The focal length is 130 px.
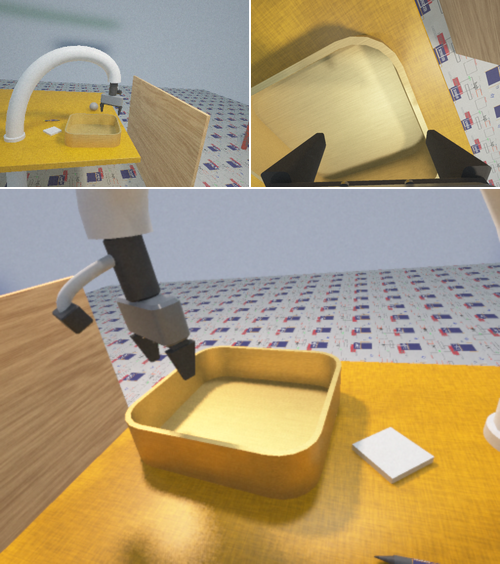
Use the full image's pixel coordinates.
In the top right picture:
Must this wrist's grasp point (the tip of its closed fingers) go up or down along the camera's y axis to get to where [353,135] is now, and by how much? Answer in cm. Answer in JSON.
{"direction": "down", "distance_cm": 4.1}

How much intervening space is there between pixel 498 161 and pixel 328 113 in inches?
66.54

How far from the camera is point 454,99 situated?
95.9 cm

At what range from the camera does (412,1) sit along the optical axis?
174 millimetres

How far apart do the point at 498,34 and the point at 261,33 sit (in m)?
0.671

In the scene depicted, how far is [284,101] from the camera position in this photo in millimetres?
235

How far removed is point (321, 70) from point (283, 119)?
131 millimetres

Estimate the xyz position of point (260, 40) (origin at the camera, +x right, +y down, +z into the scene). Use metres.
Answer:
(-0.170, -0.078, 0.195)

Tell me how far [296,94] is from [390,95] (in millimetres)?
162

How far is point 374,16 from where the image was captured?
0.595 feet

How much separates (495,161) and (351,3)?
1.737 meters

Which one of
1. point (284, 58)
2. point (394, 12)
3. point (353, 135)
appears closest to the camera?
point (394, 12)

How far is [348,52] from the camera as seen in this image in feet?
0.653

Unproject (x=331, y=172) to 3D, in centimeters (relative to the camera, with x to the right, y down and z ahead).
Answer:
(-10.5, 18.9, 31.6)

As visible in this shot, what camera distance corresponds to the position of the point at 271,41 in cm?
19.6

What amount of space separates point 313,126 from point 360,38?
0.674ft

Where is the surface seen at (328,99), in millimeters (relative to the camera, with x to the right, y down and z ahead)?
(-83, 11, 233)

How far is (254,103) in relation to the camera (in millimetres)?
236

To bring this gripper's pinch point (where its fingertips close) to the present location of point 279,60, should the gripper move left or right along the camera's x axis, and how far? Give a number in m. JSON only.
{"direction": "left", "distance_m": 0.151}

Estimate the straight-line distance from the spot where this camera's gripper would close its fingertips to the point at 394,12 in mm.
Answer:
164

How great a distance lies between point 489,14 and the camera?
460 mm

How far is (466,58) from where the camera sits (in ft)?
2.747

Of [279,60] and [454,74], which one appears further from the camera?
[454,74]

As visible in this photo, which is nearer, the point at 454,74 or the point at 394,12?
the point at 394,12

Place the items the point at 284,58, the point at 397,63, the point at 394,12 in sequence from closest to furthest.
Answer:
the point at 397,63, the point at 394,12, the point at 284,58

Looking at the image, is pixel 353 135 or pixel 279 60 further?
pixel 353 135

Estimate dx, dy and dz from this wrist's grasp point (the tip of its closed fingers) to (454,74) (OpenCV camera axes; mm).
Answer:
(528, -169, 755)
